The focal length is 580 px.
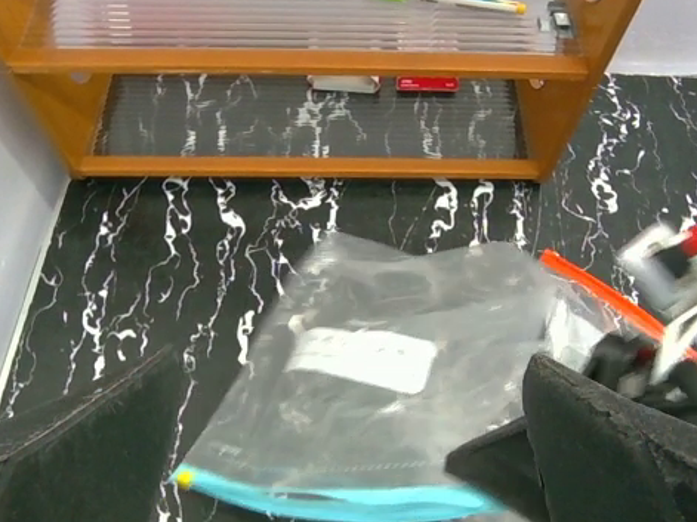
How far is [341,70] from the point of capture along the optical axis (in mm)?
480

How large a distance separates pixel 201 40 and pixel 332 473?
0.371 m

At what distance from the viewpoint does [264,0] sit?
1.713 ft

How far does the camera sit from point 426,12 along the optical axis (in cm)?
51.0

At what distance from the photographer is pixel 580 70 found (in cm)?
47.3

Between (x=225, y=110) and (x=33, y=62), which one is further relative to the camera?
(x=225, y=110)

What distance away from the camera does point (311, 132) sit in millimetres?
644

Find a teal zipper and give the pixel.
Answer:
[338,500]

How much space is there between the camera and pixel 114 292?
55.0 centimetres

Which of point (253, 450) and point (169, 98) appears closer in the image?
point (253, 450)

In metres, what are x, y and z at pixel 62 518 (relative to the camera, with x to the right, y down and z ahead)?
(-0.045, 0.041, 0.090)

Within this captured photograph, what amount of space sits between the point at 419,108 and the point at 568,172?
17.9 cm

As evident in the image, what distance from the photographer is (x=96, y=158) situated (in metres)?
0.598

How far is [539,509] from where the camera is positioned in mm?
288

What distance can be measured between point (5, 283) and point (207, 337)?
191mm

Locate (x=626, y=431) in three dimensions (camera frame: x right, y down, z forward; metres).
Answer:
(0.044, 0.027, 0.090)

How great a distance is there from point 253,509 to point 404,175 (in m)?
0.348

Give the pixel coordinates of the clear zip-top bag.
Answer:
(382, 352)

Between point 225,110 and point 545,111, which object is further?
point 225,110
